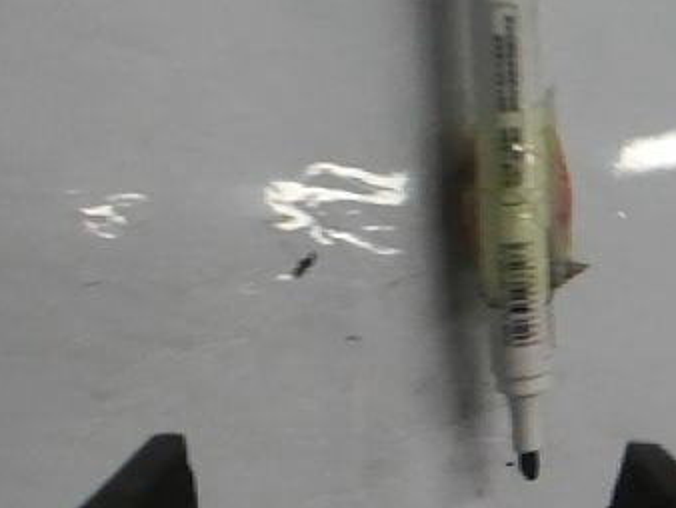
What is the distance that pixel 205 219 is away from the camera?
0.730ft

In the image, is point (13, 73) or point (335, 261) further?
point (335, 261)

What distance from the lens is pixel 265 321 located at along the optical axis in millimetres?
229

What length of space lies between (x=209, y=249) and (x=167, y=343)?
0.89 inches

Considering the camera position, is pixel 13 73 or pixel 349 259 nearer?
pixel 13 73

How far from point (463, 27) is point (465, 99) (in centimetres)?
1.7

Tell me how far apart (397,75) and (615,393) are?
4.09 inches

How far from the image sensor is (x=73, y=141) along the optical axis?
213 millimetres

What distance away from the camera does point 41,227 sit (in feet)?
0.697

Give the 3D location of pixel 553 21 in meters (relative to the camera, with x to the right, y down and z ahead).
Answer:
(0.054, -0.059, 0.244)

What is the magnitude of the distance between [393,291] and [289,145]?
0.142ft

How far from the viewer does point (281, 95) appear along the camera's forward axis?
225 millimetres

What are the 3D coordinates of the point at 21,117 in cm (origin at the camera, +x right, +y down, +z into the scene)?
(-6.5, -2.8, 20.9)

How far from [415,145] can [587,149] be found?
48 mm

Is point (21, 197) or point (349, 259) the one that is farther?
point (349, 259)

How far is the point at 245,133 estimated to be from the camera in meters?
0.223

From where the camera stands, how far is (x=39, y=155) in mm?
211

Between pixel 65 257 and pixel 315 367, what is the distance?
61mm

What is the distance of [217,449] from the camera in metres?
0.229

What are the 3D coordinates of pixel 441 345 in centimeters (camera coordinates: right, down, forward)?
(2.6, 2.3, 24.3)

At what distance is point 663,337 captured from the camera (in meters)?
0.265
